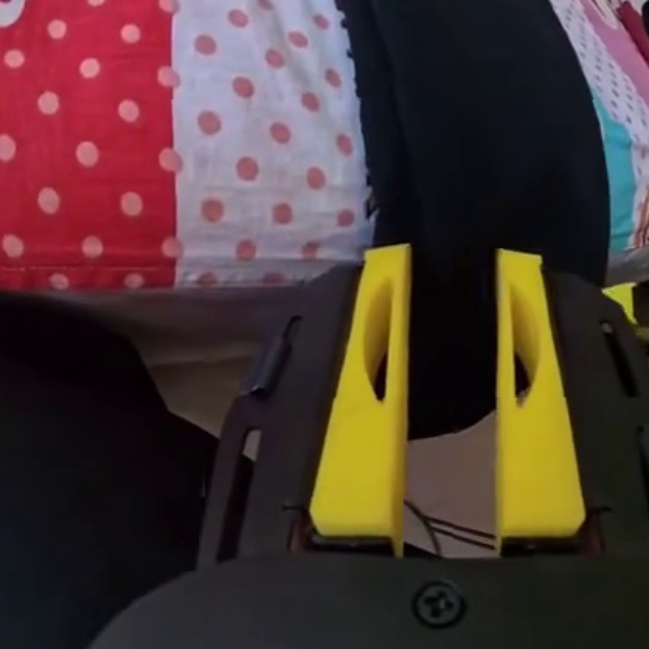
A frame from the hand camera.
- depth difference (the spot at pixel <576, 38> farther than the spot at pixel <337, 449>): 24.7 centimeters
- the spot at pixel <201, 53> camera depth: 15.1 centimeters
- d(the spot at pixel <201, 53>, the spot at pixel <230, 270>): 8.7 centimeters
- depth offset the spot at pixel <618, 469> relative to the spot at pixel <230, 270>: -12.3 centimeters
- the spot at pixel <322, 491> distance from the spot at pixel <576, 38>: 46.8 centimeters
